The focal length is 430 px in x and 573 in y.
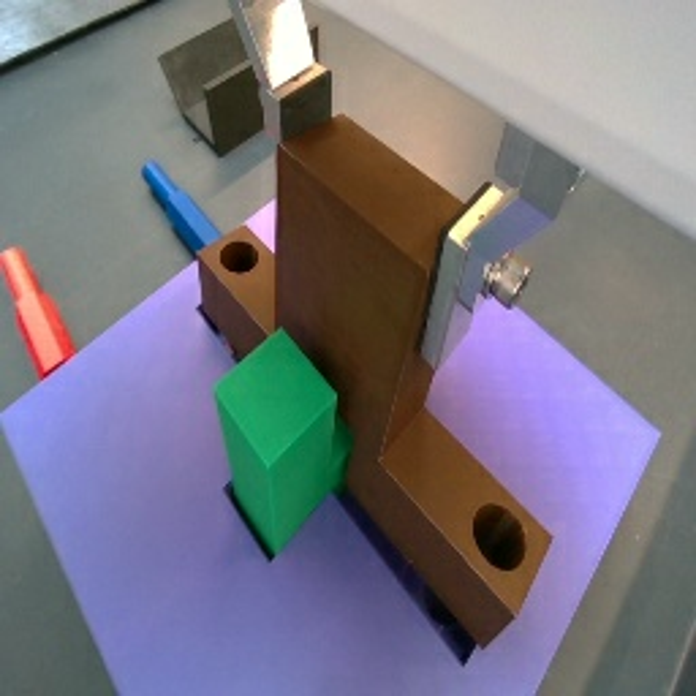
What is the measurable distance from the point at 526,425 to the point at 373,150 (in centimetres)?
12.8

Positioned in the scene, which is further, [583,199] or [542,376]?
[583,199]

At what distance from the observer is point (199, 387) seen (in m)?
0.213

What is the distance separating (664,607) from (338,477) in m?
0.186

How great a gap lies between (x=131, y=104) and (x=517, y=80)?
43.8cm

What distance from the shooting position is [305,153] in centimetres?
14.0

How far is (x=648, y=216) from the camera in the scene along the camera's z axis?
0.351 metres

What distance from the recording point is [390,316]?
5.22 inches

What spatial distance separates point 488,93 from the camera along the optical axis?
0.230 feet

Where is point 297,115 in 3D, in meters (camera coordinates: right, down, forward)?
(-0.014, -0.059, 0.143)

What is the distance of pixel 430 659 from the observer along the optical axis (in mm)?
164

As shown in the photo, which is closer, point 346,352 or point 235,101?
point 346,352

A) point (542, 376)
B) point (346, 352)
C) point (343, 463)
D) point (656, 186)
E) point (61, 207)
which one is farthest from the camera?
point (61, 207)

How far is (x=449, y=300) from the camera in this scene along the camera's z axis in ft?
0.391

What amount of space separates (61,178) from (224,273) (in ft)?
0.810

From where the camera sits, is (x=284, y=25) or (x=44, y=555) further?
(x=44, y=555)

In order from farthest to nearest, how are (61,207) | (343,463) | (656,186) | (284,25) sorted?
(61,207), (343,463), (284,25), (656,186)

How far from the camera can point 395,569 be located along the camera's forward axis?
183 mm

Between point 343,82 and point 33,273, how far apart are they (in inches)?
11.99

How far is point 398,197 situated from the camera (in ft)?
0.437

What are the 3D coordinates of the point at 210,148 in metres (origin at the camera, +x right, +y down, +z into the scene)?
(-0.116, -0.137, 0.381)

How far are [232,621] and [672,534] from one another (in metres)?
0.241

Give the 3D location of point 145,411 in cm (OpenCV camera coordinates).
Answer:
(-9.5, 2.2, 20.7)
